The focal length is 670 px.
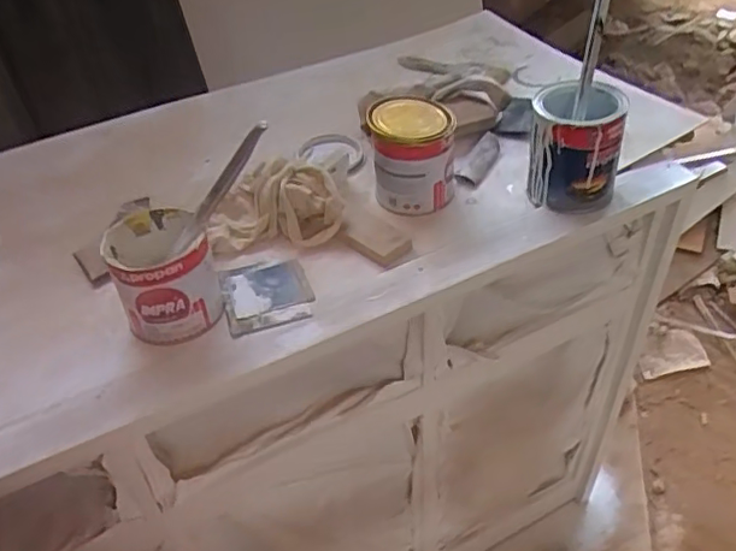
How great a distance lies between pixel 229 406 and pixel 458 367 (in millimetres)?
327

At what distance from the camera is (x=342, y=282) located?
781 millimetres

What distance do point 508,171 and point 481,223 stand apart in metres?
0.130

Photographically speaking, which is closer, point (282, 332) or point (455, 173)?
point (282, 332)

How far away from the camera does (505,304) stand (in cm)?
94.3

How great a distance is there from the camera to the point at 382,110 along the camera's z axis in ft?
2.681

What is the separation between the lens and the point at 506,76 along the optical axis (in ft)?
3.569

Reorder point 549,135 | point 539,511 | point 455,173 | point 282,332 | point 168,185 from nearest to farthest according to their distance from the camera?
1. point 282,332
2. point 549,135
3. point 455,173
4. point 168,185
5. point 539,511

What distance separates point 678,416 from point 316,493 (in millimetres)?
1071

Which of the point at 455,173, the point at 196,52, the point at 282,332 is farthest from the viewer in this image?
the point at 196,52

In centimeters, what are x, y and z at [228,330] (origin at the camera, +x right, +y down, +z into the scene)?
(-15.1, 5.9, 72.0)

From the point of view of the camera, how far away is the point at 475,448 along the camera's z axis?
1.080 metres

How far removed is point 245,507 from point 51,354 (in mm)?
313

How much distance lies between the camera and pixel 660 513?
4.759 ft

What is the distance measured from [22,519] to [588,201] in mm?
743

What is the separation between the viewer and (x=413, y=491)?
3.517ft

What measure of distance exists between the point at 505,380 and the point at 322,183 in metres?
0.421

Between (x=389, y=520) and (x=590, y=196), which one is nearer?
(x=590, y=196)

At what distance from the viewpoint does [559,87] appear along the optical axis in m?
0.821

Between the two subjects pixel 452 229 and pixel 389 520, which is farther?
pixel 389 520

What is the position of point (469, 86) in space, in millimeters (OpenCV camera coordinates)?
(147, -276, 974)

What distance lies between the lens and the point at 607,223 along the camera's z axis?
2.723 ft

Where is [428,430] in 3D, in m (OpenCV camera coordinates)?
(0.089, 0.229, 0.989)
